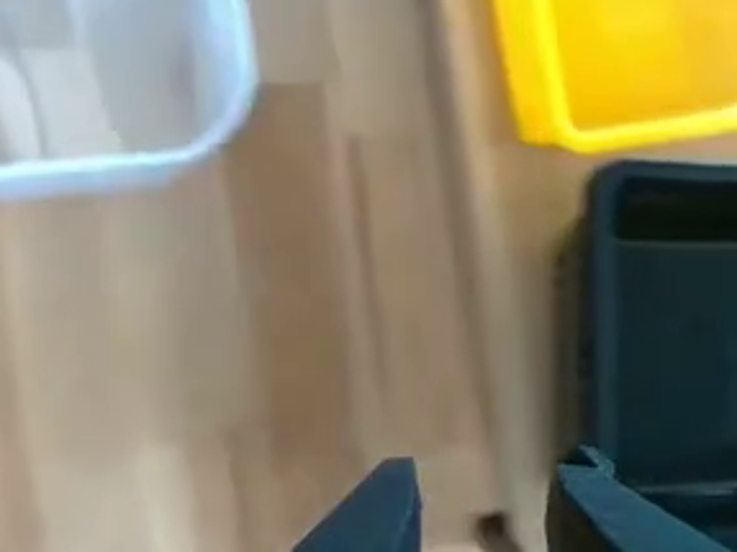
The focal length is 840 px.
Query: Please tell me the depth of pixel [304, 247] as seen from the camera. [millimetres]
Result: I'd say 304 millimetres.
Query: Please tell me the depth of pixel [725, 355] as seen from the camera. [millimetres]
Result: I'd say 294 millimetres.
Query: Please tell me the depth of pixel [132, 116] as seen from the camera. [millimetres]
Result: I'd say 294 millimetres.
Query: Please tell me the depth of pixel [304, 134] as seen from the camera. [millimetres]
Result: I'd say 306 millimetres.
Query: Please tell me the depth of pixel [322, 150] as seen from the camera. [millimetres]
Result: I'd say 307 millimetres.
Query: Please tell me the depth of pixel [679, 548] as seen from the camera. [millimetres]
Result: I'd say 75 millimetres.
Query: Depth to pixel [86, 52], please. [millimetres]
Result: Roughly 292 millimetres.
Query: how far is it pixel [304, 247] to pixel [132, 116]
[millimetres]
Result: It's about 73 millimetres.
